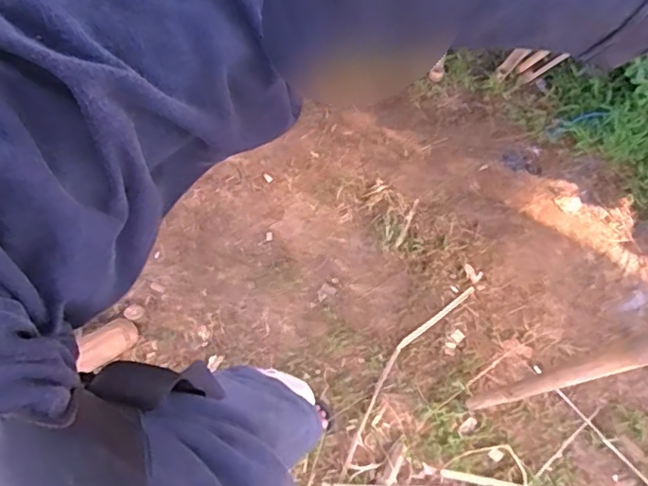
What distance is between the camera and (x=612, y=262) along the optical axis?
171.6 cm

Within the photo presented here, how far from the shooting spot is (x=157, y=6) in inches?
8.49

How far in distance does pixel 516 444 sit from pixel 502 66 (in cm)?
117.0

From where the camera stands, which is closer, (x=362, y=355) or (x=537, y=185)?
(x=362, y=355)

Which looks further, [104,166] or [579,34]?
[579,34]

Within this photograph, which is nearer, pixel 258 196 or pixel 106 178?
pixel 106 178

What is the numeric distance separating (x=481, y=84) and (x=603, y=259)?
673mm

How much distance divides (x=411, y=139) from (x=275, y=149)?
0.431m

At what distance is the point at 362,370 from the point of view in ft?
5.241

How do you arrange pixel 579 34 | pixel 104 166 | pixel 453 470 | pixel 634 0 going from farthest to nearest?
pixel 453 470 → pixel 579 34 → pixel 634 0 → pixel 104 166

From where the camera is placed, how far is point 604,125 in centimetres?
180.1

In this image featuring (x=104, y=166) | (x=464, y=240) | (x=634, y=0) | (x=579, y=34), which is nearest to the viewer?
(x=104, y=166)

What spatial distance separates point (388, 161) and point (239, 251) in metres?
0.544

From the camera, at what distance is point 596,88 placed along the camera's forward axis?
1.850 m

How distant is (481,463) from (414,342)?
349 millimetres

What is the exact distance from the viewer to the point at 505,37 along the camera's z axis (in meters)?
0.301

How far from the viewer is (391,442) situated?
1536mm

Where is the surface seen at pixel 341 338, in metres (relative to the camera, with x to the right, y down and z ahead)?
(0.048, 0.269, 1.630)

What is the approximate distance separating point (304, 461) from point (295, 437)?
1029 millimetres

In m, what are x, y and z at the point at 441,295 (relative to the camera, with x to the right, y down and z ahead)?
(0.337, 0.151, 1.662)

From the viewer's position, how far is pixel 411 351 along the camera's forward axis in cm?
161.0

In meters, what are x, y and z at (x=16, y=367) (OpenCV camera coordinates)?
(-0.101, 0.041, 0.186)

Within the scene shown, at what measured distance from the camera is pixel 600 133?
179.1cm
